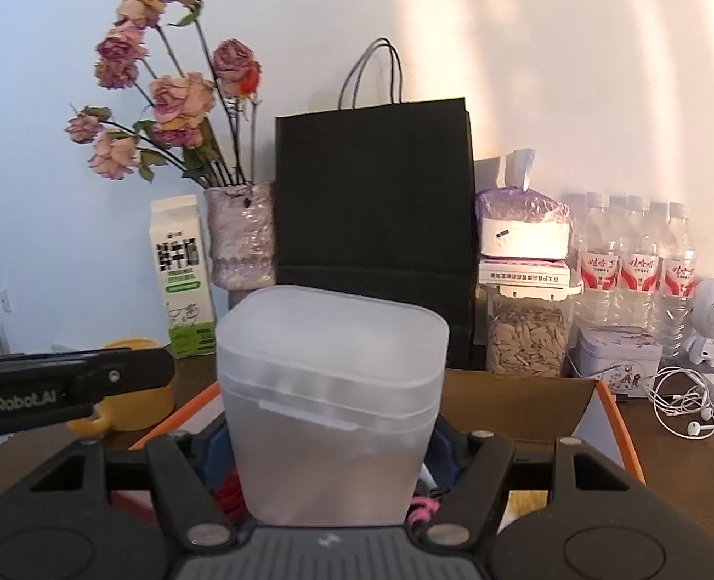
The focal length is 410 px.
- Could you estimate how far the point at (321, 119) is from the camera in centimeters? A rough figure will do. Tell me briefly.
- About 49 cm.
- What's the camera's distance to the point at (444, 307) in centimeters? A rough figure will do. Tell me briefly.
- Approximately 48 cm.
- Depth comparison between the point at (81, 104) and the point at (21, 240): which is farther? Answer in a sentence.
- The point at (21, 240) is the more distant one.
